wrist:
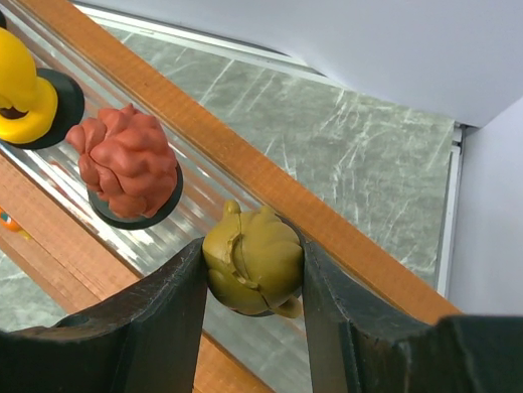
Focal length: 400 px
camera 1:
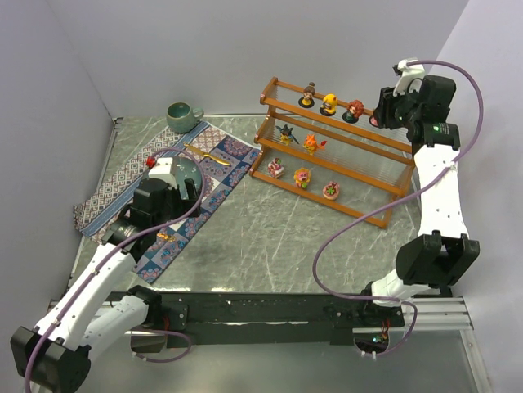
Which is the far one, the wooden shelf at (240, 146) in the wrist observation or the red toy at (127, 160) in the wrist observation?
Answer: The wooden shelf.
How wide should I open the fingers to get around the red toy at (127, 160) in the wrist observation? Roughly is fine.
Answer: 34 millimetres.
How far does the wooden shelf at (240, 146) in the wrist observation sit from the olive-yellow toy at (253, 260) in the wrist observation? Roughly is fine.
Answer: 103 millimetres.
